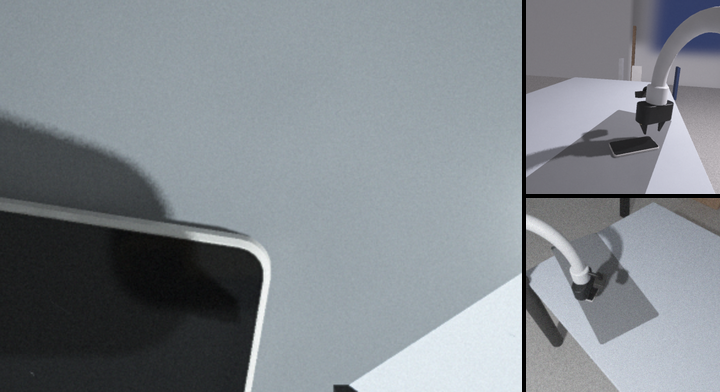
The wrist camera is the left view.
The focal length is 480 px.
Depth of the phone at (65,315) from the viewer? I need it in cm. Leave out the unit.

14.6

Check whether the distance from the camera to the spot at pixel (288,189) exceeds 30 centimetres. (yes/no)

No.

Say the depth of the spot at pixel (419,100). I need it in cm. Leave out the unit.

13.9

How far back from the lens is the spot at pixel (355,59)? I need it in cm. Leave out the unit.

13.7

